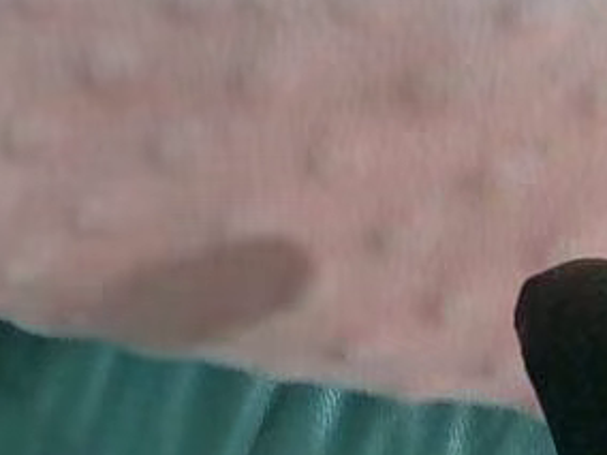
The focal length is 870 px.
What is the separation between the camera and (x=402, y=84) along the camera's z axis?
13.9 cm

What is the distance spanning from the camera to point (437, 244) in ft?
0.463

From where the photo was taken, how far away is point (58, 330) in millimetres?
163

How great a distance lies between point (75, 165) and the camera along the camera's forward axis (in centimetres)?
14.4

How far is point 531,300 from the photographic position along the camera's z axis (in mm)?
108

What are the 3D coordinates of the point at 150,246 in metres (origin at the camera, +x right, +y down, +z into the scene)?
(-0.026, 0.003, 0.147)

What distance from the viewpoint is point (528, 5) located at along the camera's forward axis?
0.141m

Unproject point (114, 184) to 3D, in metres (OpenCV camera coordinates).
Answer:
(-0.032, -0.007, 0.144)

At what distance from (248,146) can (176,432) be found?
0.440ft

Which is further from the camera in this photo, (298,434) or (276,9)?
(298,434)

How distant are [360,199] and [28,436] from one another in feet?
0.520

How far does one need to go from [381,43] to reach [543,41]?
0.024 meters

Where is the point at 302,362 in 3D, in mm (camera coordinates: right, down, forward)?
(-1, 24, 157)

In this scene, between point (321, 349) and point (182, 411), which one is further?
point (182, 411)

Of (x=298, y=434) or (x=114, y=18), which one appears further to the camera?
(x=298, y=434)

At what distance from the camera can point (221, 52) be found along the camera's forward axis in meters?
0.141

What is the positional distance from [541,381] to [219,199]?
6.0cm

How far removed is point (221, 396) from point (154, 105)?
12.9 cm

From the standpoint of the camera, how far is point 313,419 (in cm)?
24.9

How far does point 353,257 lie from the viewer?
143 millimetres
